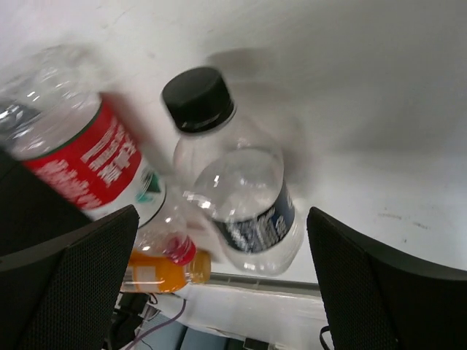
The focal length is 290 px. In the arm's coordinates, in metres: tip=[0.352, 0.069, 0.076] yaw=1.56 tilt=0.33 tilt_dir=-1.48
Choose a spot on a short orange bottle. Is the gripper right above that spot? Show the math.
Short orange bottle: at (157, 270)
Going straight down, the gripper lands at: (224, 204)
Offset right in the picture ≈ -0.104 m
Offset up in the picture ≈ -0.233 m
Picture right, in the arm's axes = (cos(yaw), sin(yaw)) = (cos(1.56), sin(1.56)) = (0.011, 1.000)
Picture up, in the arm's axes = (-sin(yaw), cos(yaw)) = (-1.000, 0.011)
Move = offset right × picture right + offset up × picture up = -0.104 × (0.011, 1.000) + (-0.233) × (-1.000, 0.011) = (0.232, -0.107) m
Goal = tip + move = (0.352, 0.069) + (0.232, -0.107) = (0.584, -0.038) m
Length of the move = √(0.232² + (-0.107)²) = 0.255 m
Lined up (within 0.02 m)? 0.255 ≥ 0.02, so no
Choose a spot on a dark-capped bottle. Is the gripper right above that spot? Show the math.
Dark-capped bottle: at (233, 182)
Going straight down, the gripper lands at: (224, 204)
Offset right in the picture ≈ 0.002 m
Offset up in the picture ≈ 0.011 m
Picture right, in the arm's axes = (cos(yaw), sin(yaw)) = (cos(1.56), sin(1.56)) = (0.011, 1.000)
Picture up, in the arm's axes = (-sin(yaw), cos(yaw)) = (-1.000, 0.011)
Move = offset right × picture right + offset up × picture up = 0.002 × (0.011, 1.000) + 0.011 × (-1.000, 0.011) = (-0.011, 0.002) m
Goal = tip + move = (0.352, 0.069) + (-0.011, 0.002) = (0.341, 0.071) m
Length of the move = √((-0.011)² + 0.002²) = 0.011 m
Lined up (within 0.02 m)? 0.011 < 0.02, so yes
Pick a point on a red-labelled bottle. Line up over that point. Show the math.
Red-labelled bottle: at (87, 160)
Going straight down, the gripper lands at: (224, 204)
Offset right in the picture ≈ -0.095 m
Offset up in the picture ≈ -0.007 m (as if seen from straight overhead; perspective puts the point's pixel above the landing spot)
Picture right, in the arm's axes = (cos(yaw), sin(yaw)) = (cos(1.56), sin(1.56)) = (0.011, 1.000)
Picture up, in the arm's axes = (-sin(yaw), cos(yaw)) = (-1.000, 0.011)
Move = offset right × picture right + offset up × picture up = -0.095 × (0.011, 1.000) + (-0.007) × (-1.000, 0.011) = (0.006, -0.095) m
Goal = tip + move = (0.352, 0.069) + (0.006, -0.095) = (0.358, -0.026) m
Length of the move = √(0.006² + (-0.095)²) = 0.095 m
Lined up already (within 0.02 m)? 0.095 ≥ 0.02, so no
